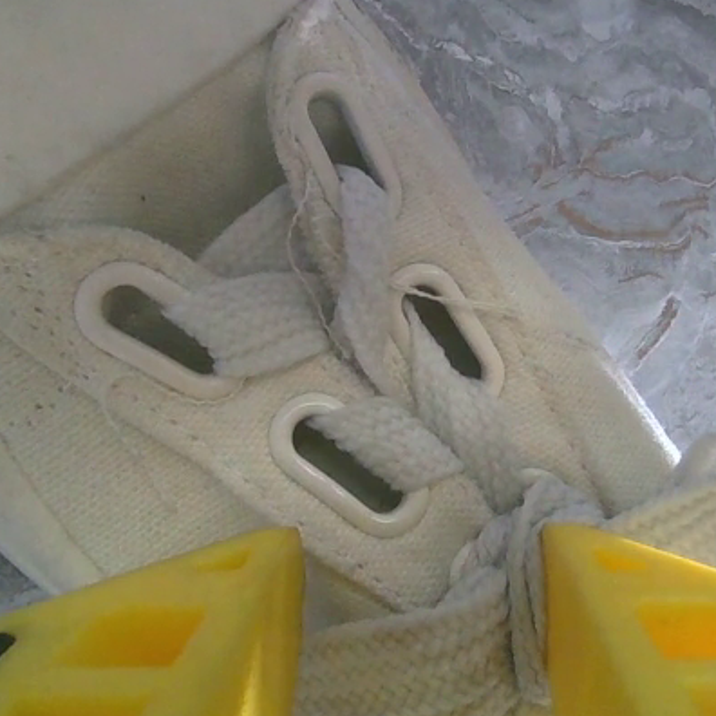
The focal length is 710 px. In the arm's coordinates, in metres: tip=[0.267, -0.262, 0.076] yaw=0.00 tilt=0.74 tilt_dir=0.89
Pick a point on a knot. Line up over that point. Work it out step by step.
Knot: at (545, 518)
Going straight down, the gripper lands at: (418, 566)
Error right in the image: about 0.013 m
Error up in the image: about 0.007 m
Image right, in the arm's axes = (cos(yaw), sin(yaw)) = (cos(0.00), sin(0.00)) = (1.000, 0.000)
Image up, in the arm's axes = (-sin(yaw), cos(yaw)) = (0.000, 1.000)
Move = error right * image right + error up * image up = 0.013 * (1.000, 0.000) + 0.007 * (0.000, 1.000) = (0.013, 0.007) m
Goal = tip + move = (0.267, -0.262) + (0.013, 0.007) = (0.280, -0.255) m
Distance to move = sqrt(0.013^2 + 0.007^2) = 0.015 m
Lined up already (within 0.02 m)? 0.015 < 0.02, so yes
